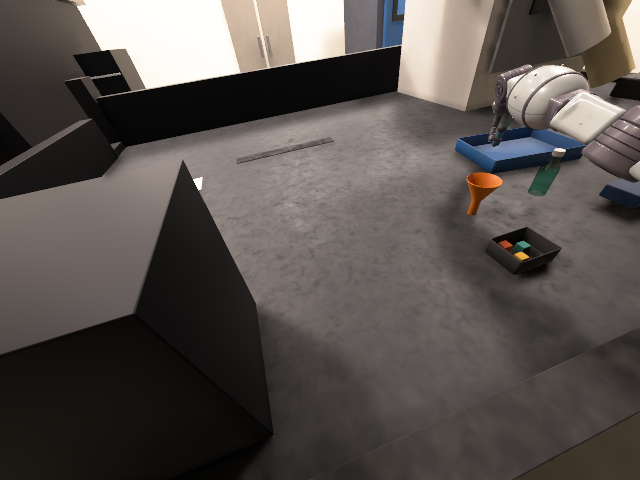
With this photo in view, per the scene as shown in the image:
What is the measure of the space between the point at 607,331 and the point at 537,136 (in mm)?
1083

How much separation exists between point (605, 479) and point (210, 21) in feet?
23.336

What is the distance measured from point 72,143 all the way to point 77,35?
3232 millimetres

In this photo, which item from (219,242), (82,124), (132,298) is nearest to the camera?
(132,298)

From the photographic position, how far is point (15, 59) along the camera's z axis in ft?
6.771

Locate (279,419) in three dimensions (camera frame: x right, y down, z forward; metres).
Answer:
(-0.077, 0.340, 0.454)

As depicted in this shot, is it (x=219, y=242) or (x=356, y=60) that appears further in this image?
(x=356, y=60)

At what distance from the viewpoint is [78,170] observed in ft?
4.292

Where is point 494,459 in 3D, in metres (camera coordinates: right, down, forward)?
(0.253, 0.318, 0.348)

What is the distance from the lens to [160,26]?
449.2cm

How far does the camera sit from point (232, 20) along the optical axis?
15.256ft

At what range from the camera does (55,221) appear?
0.278 meters

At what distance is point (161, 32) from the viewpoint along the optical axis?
4543 millimetres

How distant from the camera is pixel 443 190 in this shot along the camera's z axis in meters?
0.961

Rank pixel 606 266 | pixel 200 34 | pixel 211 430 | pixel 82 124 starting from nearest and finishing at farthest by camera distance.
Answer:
pixel 211 430 → pixel 606 266 → pixel 82 124 → pixel 200 34

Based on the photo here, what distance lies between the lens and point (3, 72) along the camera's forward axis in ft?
6.295

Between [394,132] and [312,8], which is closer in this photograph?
[394,132]

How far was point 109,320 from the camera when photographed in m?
0.165

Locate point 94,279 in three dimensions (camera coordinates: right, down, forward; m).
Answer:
(-0.185, 0.032, 0.197)

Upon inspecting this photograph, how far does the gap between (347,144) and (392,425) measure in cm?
134.9

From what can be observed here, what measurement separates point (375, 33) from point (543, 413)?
17.190 feet

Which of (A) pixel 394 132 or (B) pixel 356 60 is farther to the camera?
(B) pixel 356 60

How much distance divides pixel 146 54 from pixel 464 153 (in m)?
6.241
